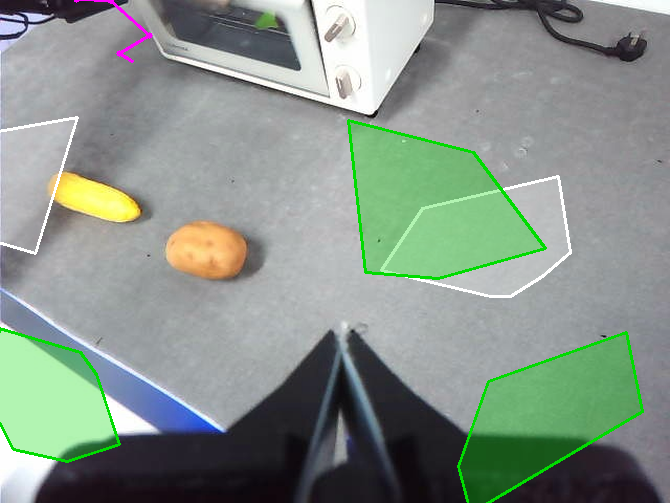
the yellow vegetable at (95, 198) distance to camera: 580 millimetres
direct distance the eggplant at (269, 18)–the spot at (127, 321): 399 millimetres
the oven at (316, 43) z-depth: 548 millimetres
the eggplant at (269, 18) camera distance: 585 millimetres
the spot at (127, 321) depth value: 529 millimetres
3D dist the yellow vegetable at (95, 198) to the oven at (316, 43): 324 millimetres
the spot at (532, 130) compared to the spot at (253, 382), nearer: the spot at (253, 382)
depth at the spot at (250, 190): 606 millimetres
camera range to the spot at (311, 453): 78 millimetres
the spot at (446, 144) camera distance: 609 millimetres
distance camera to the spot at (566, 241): 521 millimetres
